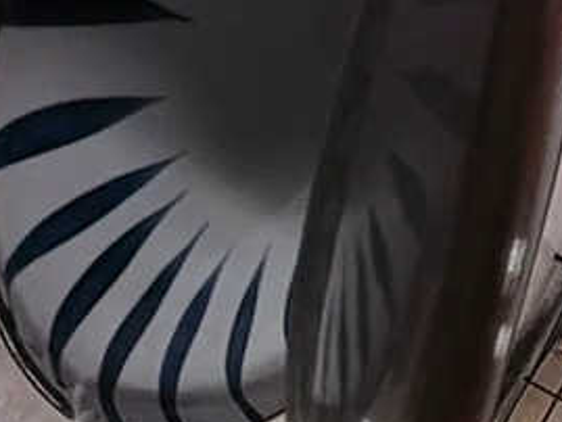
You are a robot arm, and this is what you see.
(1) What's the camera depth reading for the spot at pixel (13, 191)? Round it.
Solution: Measured from the camera, the spot at pixel (13, 191) is 12 cm away.
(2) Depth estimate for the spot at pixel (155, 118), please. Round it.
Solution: The z-distance from the camera to the spot at pixel (155, 118) is 14 cm.
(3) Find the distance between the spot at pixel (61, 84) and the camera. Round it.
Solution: The spot at pixel (61, 84) appears at a camera distance of 12 cm.
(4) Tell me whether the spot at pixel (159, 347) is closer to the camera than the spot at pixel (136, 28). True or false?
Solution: False.
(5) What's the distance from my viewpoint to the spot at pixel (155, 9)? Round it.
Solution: From where the picture was taken, the spot at pixel (155, 9) is about 13 cm away.
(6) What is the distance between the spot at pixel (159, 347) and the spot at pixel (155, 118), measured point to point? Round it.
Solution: The real-world distance between the spot at pixel (159, 347) and the spot at pixel (155, 118) is approximately 6 cm.
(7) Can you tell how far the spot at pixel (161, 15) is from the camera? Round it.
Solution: In this image, the depth of the spot at pixel (161, 15) is roughly 13 cm.
